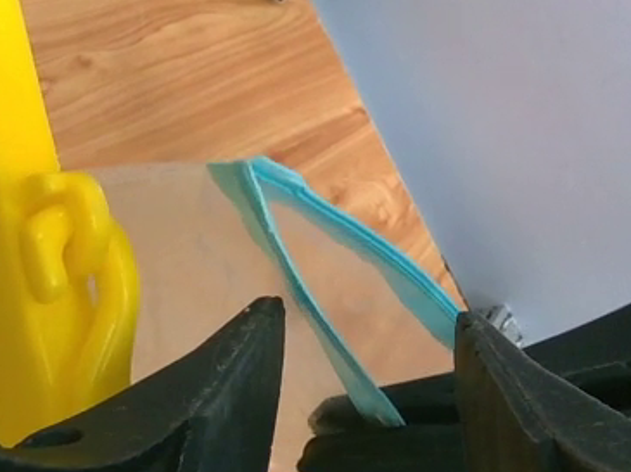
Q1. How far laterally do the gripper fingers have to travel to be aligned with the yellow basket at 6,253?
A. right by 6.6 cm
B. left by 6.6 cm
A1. B

